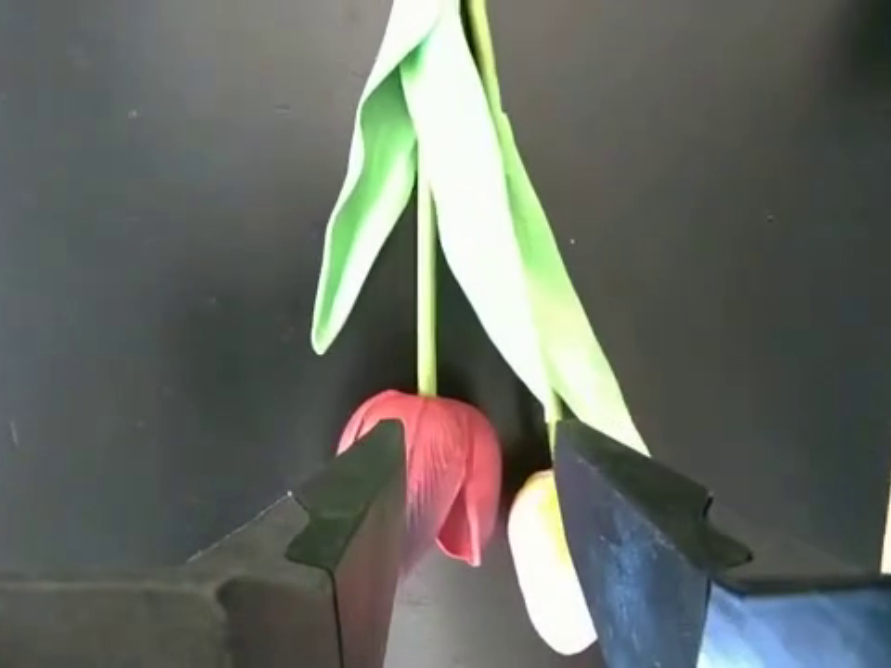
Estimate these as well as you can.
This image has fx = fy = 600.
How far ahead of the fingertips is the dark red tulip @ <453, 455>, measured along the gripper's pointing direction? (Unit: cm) 2.3 centimeters.
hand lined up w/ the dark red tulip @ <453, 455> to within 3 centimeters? Yes.
